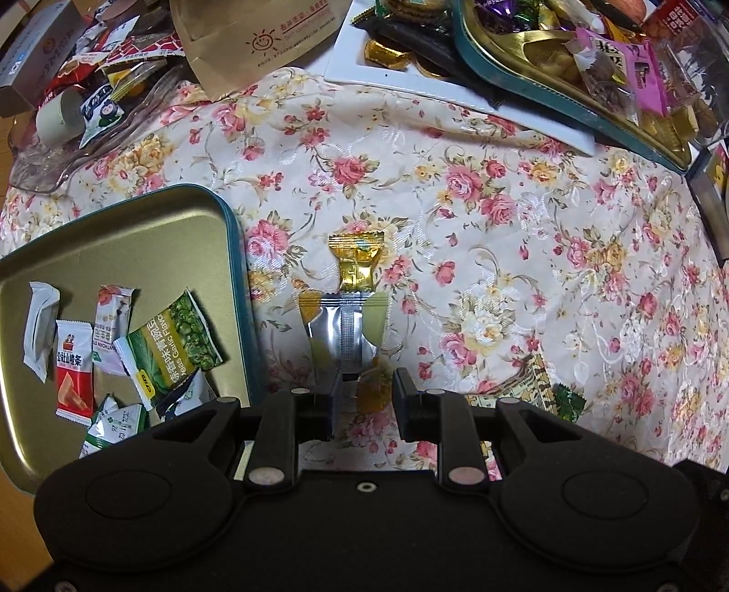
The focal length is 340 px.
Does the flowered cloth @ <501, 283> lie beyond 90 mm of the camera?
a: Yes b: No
a
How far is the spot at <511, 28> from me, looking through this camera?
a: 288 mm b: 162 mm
b
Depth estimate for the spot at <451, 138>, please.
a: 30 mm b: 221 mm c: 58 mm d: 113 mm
b
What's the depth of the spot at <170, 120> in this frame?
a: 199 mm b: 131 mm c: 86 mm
a
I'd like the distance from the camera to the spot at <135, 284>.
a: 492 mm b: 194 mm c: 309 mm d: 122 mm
b
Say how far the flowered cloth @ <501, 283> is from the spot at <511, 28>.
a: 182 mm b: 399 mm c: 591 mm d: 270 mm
a
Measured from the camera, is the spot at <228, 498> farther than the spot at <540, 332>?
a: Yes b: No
b
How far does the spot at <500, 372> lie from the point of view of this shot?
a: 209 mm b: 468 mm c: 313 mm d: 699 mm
a
